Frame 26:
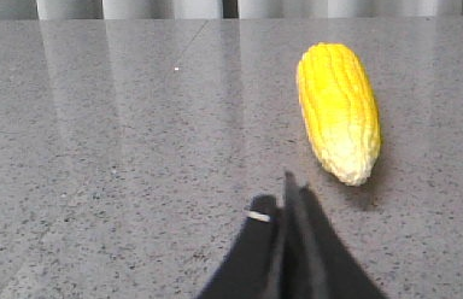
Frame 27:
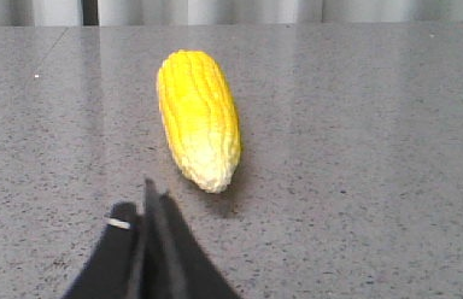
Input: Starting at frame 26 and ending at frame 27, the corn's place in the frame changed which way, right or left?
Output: left
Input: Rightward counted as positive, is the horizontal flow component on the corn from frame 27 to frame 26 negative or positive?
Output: positive
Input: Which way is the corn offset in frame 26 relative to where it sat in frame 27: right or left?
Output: right
